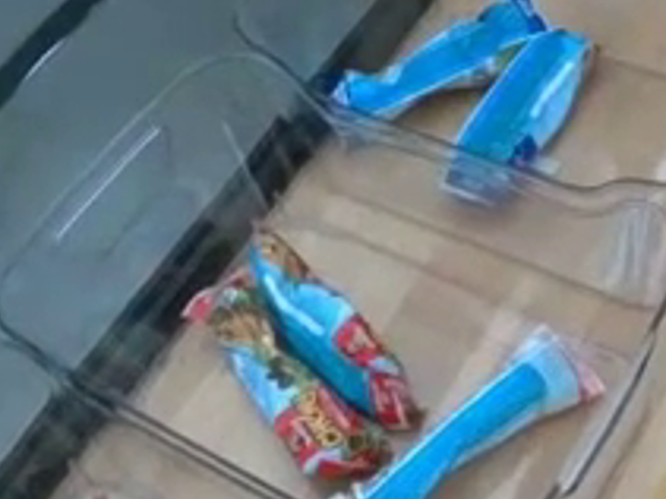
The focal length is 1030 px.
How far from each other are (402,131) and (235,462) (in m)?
0.209

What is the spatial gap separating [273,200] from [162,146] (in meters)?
0.092

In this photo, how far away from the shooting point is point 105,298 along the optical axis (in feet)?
1.705

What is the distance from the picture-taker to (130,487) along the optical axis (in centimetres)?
49.7

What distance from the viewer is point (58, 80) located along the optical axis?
6.727ft

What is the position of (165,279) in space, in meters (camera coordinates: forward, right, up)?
(0.544, -0.083, -0.017)

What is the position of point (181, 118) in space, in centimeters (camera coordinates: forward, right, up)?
(51.0, -6.8, 6.0)

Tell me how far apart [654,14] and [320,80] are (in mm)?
202

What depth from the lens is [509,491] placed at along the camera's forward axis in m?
0.448

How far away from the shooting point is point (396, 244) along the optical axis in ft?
1.801

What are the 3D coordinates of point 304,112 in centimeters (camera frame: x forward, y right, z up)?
(60.0, -1.3, 7.6)

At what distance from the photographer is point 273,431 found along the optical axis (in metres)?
0.497

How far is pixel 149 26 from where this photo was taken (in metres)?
2.087

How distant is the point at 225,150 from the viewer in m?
0.559

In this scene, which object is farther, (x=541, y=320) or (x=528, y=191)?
(x=528, y=191)

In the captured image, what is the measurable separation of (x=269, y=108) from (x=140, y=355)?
15.2cm

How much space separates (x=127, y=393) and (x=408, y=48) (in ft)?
0.862

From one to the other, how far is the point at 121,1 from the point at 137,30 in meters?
0.099

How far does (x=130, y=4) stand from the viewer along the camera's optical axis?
7.023 ft
